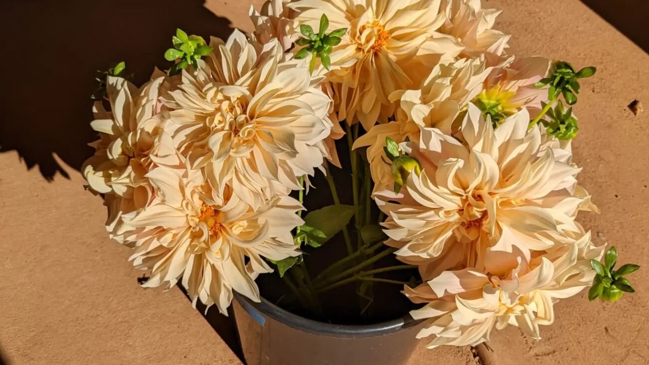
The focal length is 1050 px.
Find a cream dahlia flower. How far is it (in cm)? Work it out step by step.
Position in the image: (481, 197)
Endpoints: (384, 230), (574, 167)
Size in the image = sqrt((574 - 384)**2 + (230 - 167)**2) = 200 px
True size ~ 19.6 cm
Distance = focal length * true size / size in the image = 1050 * 19.6 / 200 = 102.9 cm
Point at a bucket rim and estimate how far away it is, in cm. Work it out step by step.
Position in the image: (320, 325)
Endpoints: (234, 301), (419, 324)
Size in the image = sqrt((419 - 234)**2 + (324 - 301)**2) = 186 px
True size ~ 21.8 cm
Distance = focal length * true size / size in the image = 1050 * 21.8 / 186 = 123.1 cm
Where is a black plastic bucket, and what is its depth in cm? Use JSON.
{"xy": [322, 355], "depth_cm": 133.5}
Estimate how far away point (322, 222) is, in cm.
124.2
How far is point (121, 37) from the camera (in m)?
1.99
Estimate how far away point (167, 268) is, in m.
1.10
